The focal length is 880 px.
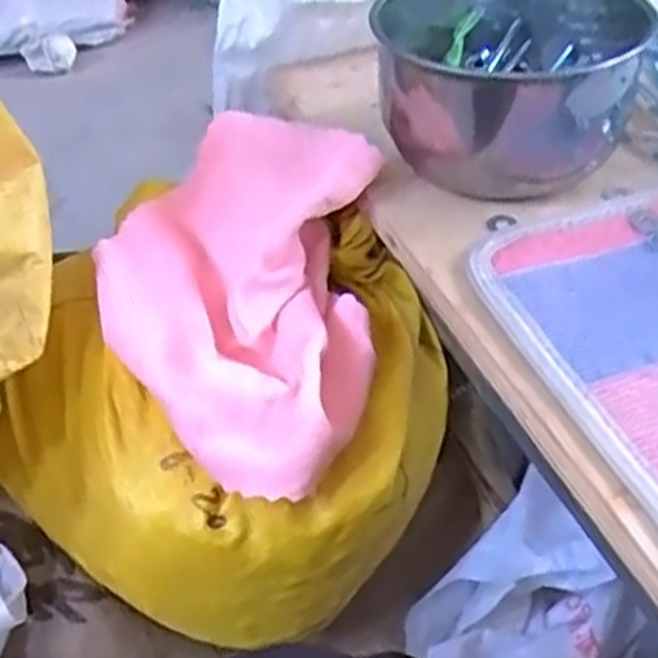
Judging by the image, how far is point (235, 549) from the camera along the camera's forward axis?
1.592 ft

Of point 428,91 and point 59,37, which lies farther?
point 59,37

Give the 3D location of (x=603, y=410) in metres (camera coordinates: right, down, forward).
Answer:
(0.126, 0.037, 0.399)

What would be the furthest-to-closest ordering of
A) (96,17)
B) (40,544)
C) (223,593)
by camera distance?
(96,17) > (40,544) > (223,593)

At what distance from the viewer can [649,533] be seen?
1.161 feet

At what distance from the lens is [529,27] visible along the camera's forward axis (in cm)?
64.6

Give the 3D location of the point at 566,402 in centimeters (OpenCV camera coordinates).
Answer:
(11.1, 3.4, 40.8)

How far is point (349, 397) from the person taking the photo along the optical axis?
507mm

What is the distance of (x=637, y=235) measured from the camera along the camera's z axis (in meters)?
0.506

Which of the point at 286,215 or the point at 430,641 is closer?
the point at 286,215

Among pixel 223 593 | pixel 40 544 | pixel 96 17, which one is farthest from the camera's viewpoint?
pixel 96 17

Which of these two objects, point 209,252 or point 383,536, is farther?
point 209,252

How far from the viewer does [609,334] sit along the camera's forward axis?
17.43 inches

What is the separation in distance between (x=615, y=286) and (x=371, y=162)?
0.166m

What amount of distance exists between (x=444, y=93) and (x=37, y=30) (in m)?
2.281

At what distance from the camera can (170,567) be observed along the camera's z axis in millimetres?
494

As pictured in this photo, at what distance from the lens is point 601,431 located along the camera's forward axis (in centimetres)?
38.8

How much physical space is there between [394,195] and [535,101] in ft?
0.350

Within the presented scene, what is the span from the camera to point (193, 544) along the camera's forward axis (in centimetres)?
48.1

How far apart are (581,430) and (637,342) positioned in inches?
2.82

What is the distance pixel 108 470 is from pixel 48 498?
0.050m

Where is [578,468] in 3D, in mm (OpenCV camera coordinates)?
(112, 63, 389)

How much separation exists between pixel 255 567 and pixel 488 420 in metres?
0.204
